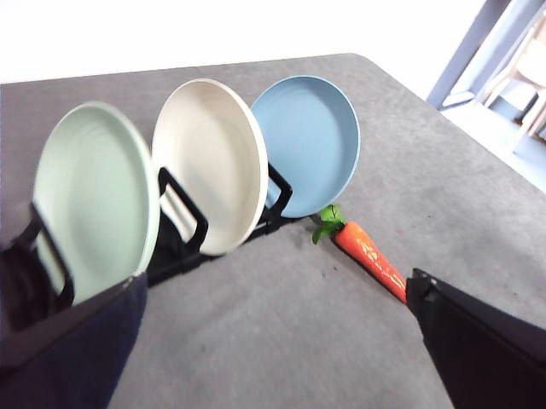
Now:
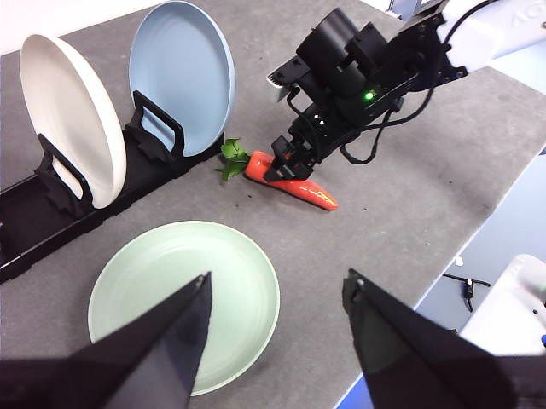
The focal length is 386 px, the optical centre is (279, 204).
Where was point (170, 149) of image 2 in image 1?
[269, 207]
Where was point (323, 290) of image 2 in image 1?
[409, 384]
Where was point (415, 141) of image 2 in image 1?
[481, 245]
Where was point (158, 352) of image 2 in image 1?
on the gripper
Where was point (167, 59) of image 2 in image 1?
[286, 123]
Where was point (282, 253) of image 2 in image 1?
[368, 335]
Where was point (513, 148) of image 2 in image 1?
out of view
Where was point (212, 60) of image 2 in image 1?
[335, 136]
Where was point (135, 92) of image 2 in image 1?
hidden
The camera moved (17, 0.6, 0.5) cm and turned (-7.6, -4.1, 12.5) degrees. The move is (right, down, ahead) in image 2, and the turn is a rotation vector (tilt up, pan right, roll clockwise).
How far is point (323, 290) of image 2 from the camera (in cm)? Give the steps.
Match in image 1: (409, 384)
Lens distortion: small
Corrected for the turn = (409, 384) rotated by (7.6, 4.1, -12.5) degrees = (464, 296)
Shift in x = 464 - 323 = 141 px
Pixels from centre = 464 - 279 = 185 px
Depth = (focal length · move right - pixels from centre · move ahead) / shift = (386 · 17 - 185 · 0.5) / 141 = (6562 - 92.5) / 141 = 6469.5 / 141 = 45.9 cm
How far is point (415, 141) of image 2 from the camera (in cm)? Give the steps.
Match in image 1: (481, 245)
Lens distortion: small
Corrected for the turn = (481, 245) rotated by (7.6, 4.1, -12.5) degrees = (517, 145)
Shift in x = 517 - 415 = 102 px
Pixels from centre = 517 - 279 = 238 px
Depth = (focal length · move right - pixels from centre · move ahead) / shift = (386 · 17 - 238 · 0.5) / 102 = (6562 - 119) / 102 = 6443 / 102 = 63.2 cm
